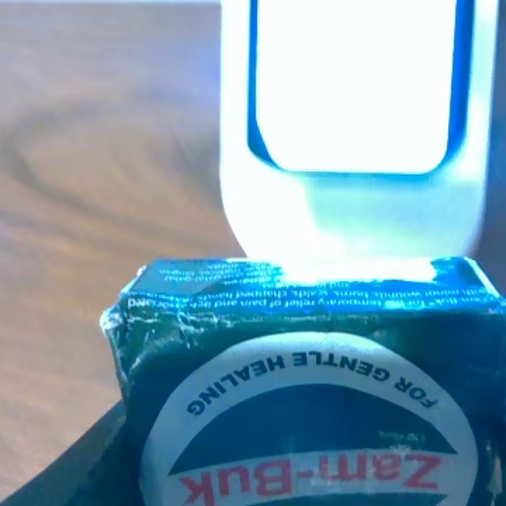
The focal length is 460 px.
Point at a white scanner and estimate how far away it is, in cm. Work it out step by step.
Pixel: (356, 76)
Edges: (221, 130), (488, 130)
Apparent span = 488 - 221 = 267 px
Actual span: about 8.5 cm
Depth = focal length * actual span / apparent span = 460 * 8.5 / 267 = 14.6 cm
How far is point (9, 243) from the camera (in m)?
0.236
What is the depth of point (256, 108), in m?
0.149
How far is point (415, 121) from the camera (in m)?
0.140
